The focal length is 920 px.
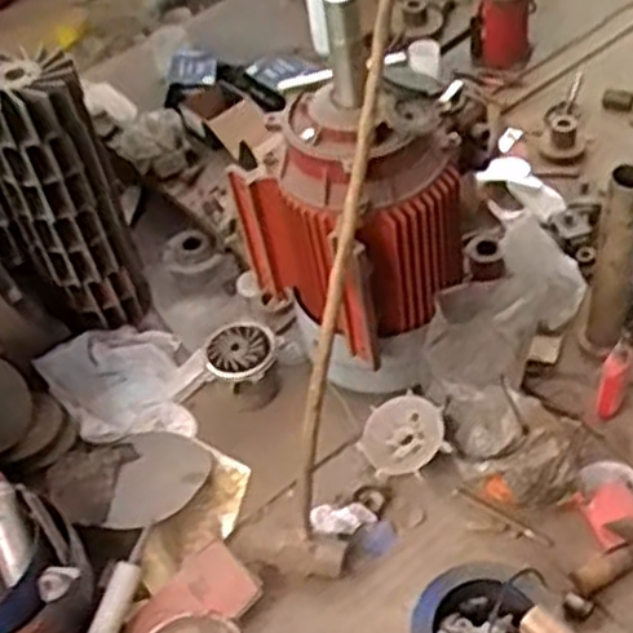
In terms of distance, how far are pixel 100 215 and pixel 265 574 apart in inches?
30.09

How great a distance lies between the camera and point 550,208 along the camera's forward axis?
83.63 inches

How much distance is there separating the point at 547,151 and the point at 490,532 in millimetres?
1032

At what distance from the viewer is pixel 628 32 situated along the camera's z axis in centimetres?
259.1

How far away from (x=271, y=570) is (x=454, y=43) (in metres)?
1.66

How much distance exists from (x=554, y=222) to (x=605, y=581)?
84.1 centimetres

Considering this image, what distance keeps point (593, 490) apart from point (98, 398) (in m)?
1.04

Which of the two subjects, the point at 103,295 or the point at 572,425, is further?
the point at 103,295

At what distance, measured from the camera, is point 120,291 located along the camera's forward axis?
1972 millimetres

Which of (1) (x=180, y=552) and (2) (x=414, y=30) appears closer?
(1) (x=180, y=552)

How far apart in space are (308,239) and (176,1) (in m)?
1.28

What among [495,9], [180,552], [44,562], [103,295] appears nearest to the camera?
[44,562]

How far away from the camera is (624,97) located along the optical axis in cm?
239.6

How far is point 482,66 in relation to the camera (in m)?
2.55

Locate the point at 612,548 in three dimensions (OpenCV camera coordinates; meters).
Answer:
(0.527, 0.412, 1.595)

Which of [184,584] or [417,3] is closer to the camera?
[184,584]

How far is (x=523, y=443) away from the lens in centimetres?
166.9

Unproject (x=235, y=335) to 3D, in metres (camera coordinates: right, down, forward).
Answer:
(-0.160, 0.038, 1.842)

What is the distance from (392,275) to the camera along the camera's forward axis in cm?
162.5

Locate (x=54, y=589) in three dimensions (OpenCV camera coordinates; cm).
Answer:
(-42.7, 44.6, 149.8)

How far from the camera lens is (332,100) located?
152.6cm

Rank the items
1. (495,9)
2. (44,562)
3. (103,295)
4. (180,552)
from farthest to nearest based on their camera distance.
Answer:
(495,9) > (103,295) > (180,552) > (44,562)

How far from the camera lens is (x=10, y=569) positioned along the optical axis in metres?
1.50
